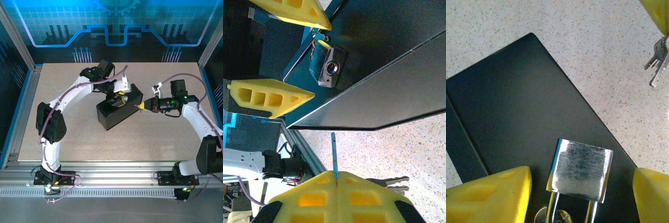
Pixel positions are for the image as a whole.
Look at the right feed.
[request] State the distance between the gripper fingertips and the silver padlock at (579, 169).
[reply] 1.3 centimeters
